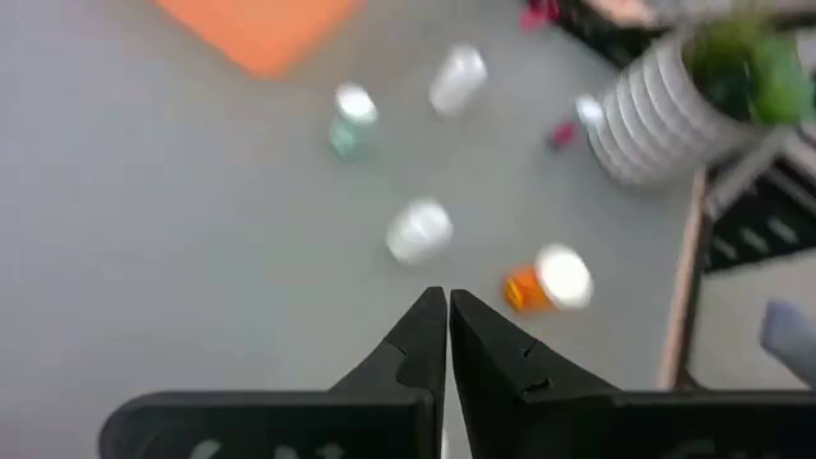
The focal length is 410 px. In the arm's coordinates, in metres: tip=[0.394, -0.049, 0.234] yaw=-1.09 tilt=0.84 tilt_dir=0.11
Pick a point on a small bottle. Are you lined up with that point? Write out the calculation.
Small bottle: at (352, 125)
Going straight down, the gripper lands at: (310, 375)
Error right in the picture ≈ 0.006 m
Error up in the picture ≈ 0.185 m
Picture right, in the arm's axes = (cos(yaw), sin(yaw)) = (cos(-1.09), sin(-1.09)) = (0.462, -0.887)
Picture up, in the arm's axes = (-sin(yaw), cos(yaw)) = (0.887, 0.462)
Move = error right × picture right + error up × picture up = 0.006 × (0.462, -0.887) + 0.185 × (0.887, 0.462) = (0.167, 0.080) m
New position = tip + move = (0.394, -0.049) + (0.167, 0.080) = (0.561, 0.031) m
Length of the move = √(0.167² + 0.080²) = 0.185 m
Lined up (within 0.02 m)? 0.185 ≥ 0.02, so no
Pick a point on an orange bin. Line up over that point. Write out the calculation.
Orange bin: at (264, 32)
Going straight down, the gripper lands at: (310, 375)
Error right in the picture ≈ -0.075 m
Error up in the picture ≈ 0.292 m
Picture right, in the arm's axes = (cos(yaw), sin(yaw)) = (cos(-1.09), sin(-1.09)) = (0.462, -0.887)
Picture up, in the arm's axes = (-sin(yaw), cos(yaw)) = (0.887, 0.462)
Move = error right × picture right + error up × picture up = -0.075 × (0.462, -0.887) + 0.292 × (0.887, 0.462) = (0.224, 0.201) m
New position = tip + move = (0.394, -0.049) + (0.224, 0.201) = (0.618, 0.152) m
Length of the move = √(0.224² + 0.201²) = 0.301 m
Lined up to begin with (within 0.02 m)? 0.301 ≥ 0.02, so no
